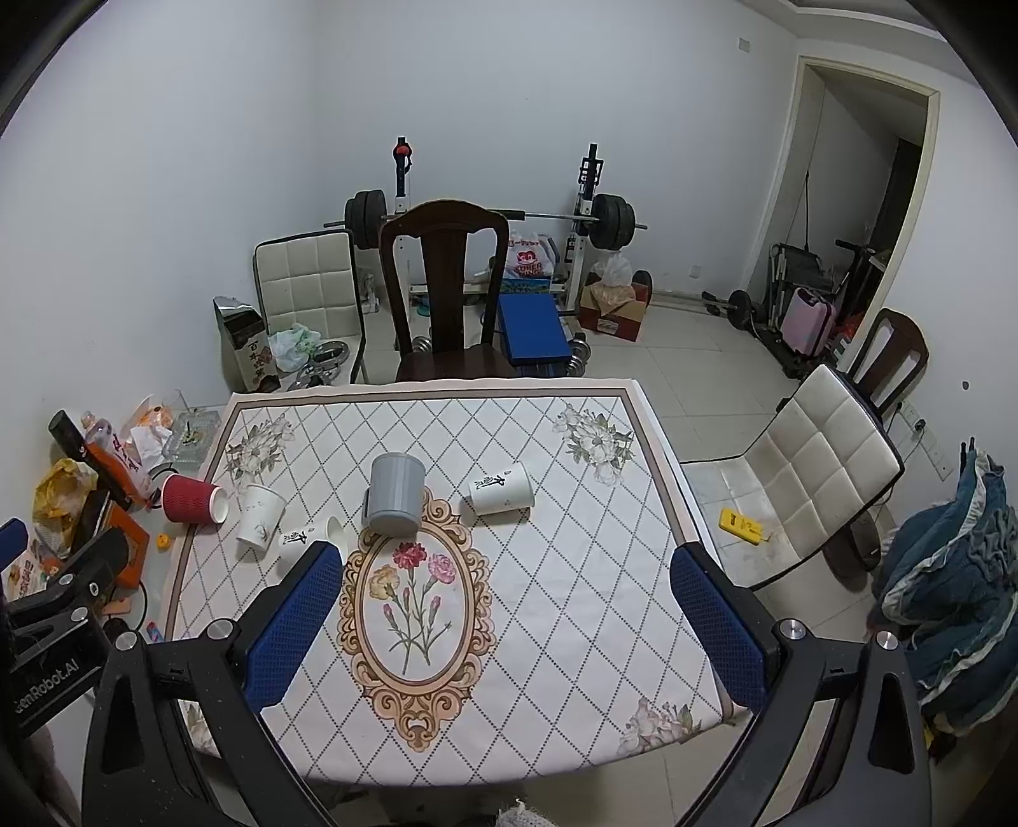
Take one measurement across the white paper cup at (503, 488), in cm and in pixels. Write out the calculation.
True size: about 9.1 cm
Endpoints: (470, 496), (531, 483)
Size in pixels = sqrt((531 - 470)^2 + (496 - 483)^2) = 62 px
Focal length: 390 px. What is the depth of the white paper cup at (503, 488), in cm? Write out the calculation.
Depth = focal length * true size / size in pixels = 390 * 9.1 / 62 = 57.2 cm
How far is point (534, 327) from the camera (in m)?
1.870
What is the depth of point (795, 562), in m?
0.848
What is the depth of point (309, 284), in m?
1.273
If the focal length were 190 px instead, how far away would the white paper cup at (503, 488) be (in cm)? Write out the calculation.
Depth = focal length * true size / size in pixels = 190 * 9.1 / 62 = 27.9 cm
